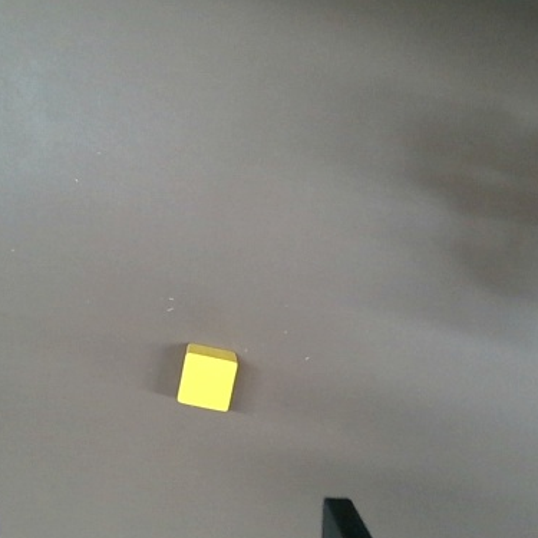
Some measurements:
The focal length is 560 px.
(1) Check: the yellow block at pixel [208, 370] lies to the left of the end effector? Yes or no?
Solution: no
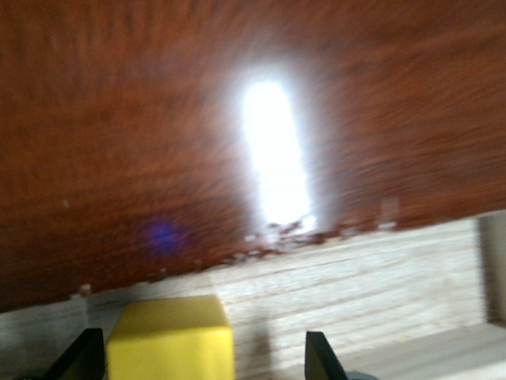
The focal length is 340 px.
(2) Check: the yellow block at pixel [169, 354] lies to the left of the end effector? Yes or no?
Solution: yes
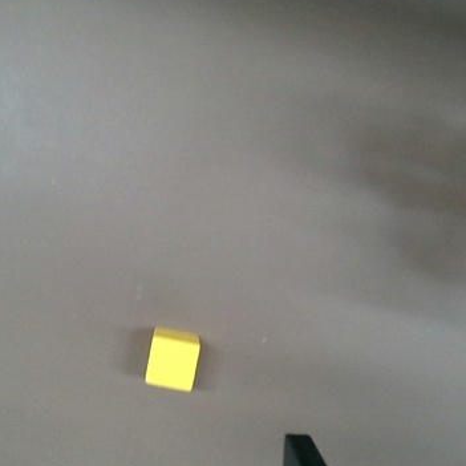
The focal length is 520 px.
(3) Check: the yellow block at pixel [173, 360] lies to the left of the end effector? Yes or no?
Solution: no
